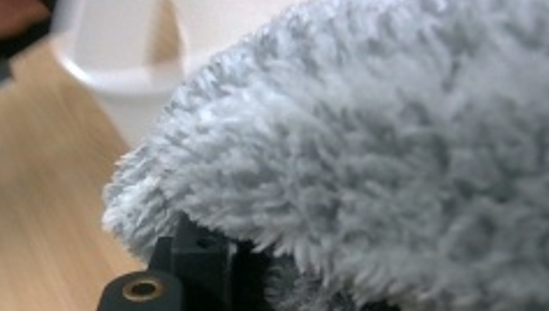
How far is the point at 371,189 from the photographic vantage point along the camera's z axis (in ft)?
0.22

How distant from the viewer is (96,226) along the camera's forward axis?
0.920 feet

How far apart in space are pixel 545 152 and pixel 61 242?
0.897 feet

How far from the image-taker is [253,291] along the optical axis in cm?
8.9

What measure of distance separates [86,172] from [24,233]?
0.05 m

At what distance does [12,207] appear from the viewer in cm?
30.9

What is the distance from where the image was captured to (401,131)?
66mm

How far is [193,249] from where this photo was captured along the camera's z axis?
0.08 metres

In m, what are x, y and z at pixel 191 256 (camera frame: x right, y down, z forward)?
(-0.013, 0.016, 0.078)

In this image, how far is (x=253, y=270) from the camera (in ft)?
0.29

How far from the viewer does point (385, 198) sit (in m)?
0.07

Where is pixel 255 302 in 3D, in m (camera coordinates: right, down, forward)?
(-0.003, 0.026, 0.088)

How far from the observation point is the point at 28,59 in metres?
0.45

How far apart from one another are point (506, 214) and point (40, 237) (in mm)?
282

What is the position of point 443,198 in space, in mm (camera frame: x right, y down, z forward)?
(21, 5, 63)
